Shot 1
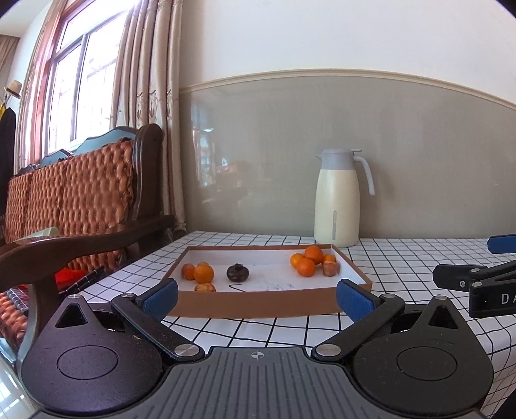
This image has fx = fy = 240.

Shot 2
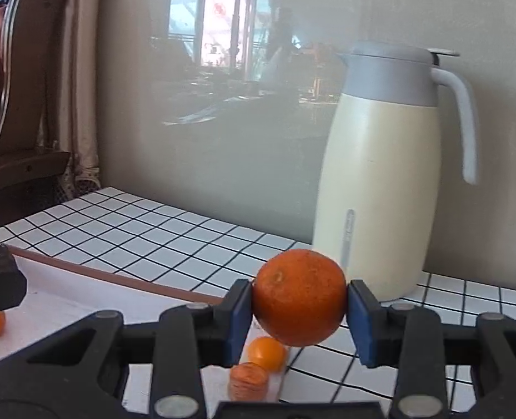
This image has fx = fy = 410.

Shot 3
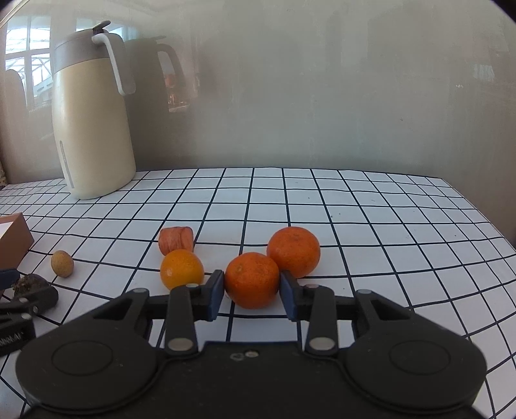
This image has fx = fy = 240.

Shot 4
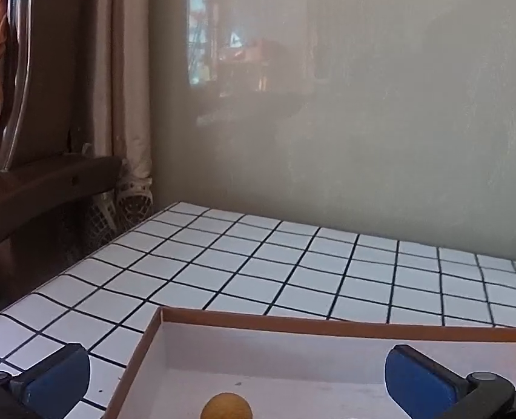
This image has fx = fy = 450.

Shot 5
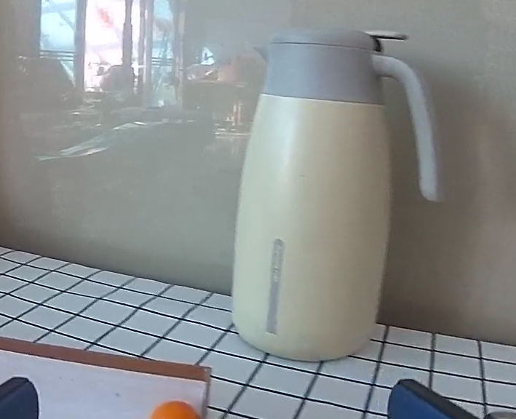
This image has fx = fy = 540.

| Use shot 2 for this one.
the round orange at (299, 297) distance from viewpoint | 0.135 m |
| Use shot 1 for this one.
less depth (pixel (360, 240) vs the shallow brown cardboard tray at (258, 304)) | The shallow brown cardboard tray at (258, 304) |
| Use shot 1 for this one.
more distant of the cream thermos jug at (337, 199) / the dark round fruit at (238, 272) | The cream thermos jug |
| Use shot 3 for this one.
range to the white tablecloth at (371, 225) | 0.253 m |
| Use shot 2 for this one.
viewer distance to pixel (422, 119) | 0.382 m |
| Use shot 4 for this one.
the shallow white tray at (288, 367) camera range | 0.268 m |
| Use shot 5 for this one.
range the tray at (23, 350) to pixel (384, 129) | 0.328 m |
